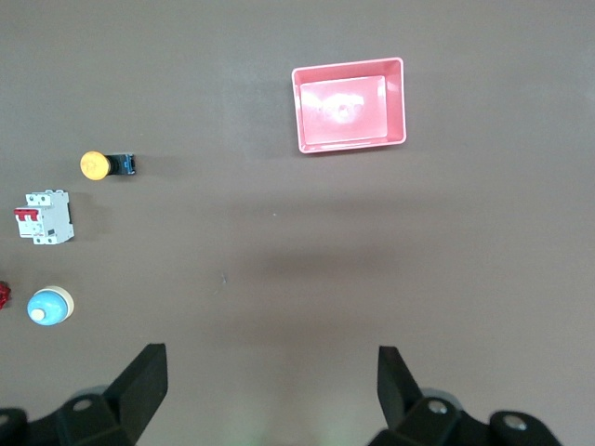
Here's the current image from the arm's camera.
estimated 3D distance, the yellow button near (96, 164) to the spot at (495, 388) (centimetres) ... 75.2
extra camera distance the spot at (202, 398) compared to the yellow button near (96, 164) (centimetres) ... 17.2
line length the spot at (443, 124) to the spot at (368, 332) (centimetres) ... 36.3
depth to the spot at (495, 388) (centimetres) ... 64.5
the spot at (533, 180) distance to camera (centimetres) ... 56.2
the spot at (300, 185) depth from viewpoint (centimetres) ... 56.7
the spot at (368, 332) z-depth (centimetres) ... 62.3
